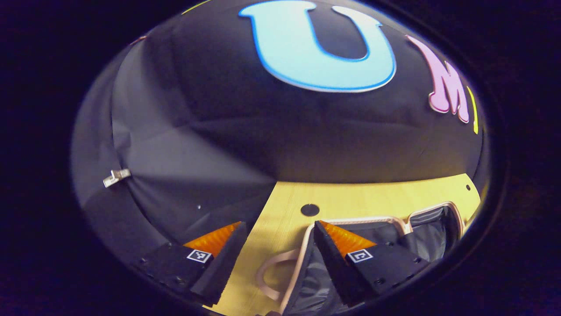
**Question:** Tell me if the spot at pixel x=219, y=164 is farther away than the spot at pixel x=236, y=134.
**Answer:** yes

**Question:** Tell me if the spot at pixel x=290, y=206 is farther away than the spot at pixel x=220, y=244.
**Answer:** yes

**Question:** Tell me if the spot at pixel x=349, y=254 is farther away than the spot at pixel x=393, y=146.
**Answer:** no

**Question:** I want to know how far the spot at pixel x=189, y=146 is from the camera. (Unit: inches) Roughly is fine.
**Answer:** 14 in

